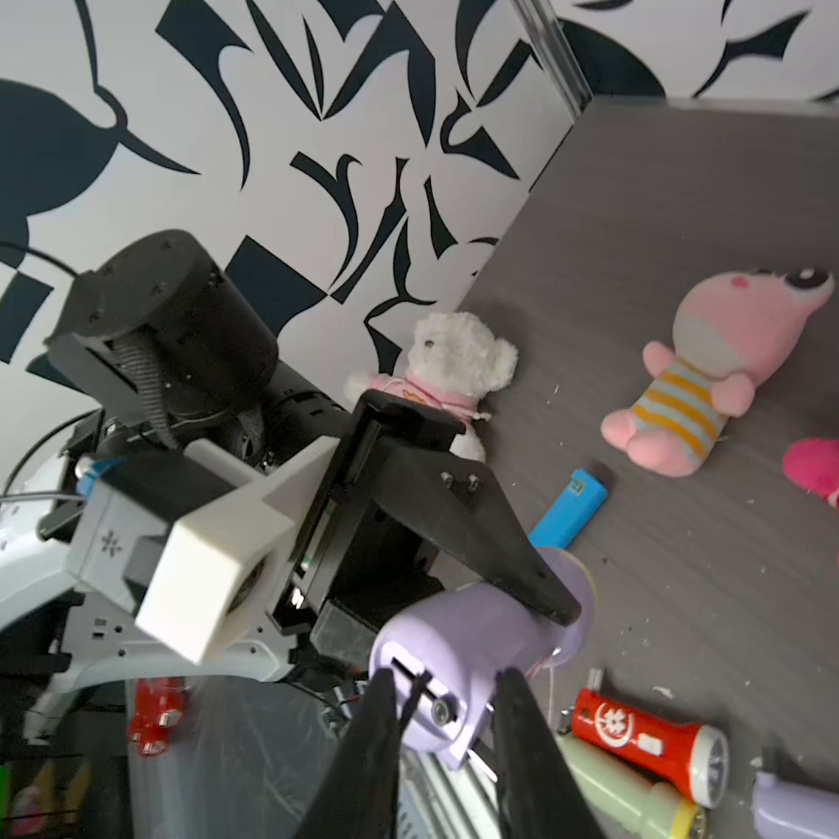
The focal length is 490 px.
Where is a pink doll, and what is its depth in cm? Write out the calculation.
Pixel: (742, 314)
Endpoints: (674, 324), (756, 386)
Span in pixels = √((756 - 674)² + (386 - 324)²) = 103 px
Real span ≈ 9.1 cm
Distance = focal length × real span / span in pixels = 490 × 9.1 / 103 = 43.3 cm
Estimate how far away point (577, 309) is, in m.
0.63
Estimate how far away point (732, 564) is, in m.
0.42
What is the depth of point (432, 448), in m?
0.21
